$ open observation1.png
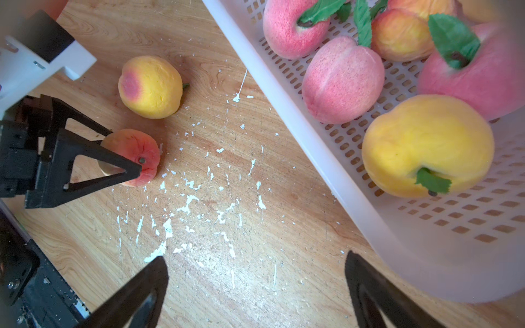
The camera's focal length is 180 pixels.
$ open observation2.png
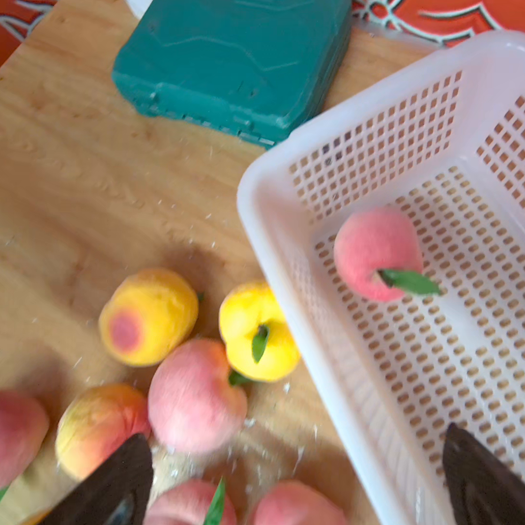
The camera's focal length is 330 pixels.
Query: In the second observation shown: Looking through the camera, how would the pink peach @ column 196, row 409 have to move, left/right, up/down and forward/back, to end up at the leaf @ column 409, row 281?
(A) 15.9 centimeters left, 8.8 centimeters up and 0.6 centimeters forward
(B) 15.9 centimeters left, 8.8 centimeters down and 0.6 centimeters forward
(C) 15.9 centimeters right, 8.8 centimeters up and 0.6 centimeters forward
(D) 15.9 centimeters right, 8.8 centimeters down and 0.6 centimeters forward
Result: (C) 15.9 centimeters right, 8.8 centimeters up and 0.6 centimeters forward
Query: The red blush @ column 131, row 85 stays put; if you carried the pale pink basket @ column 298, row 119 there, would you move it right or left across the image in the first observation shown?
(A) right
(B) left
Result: (B) left
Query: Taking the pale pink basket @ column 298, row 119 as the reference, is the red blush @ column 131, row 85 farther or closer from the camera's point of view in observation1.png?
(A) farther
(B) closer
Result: (A) farther
